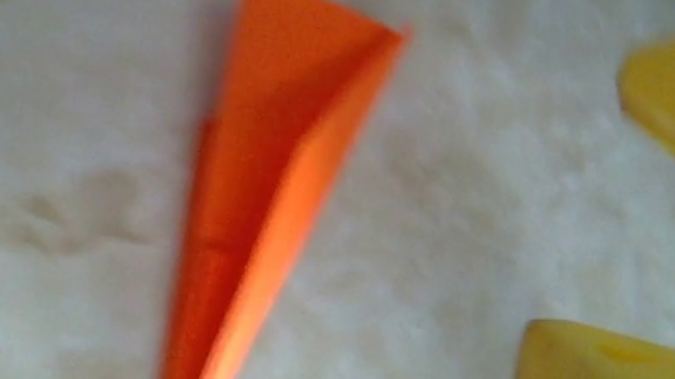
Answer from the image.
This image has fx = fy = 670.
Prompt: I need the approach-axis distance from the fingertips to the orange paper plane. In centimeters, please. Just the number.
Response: 18.3

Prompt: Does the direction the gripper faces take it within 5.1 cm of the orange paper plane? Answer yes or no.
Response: Yes

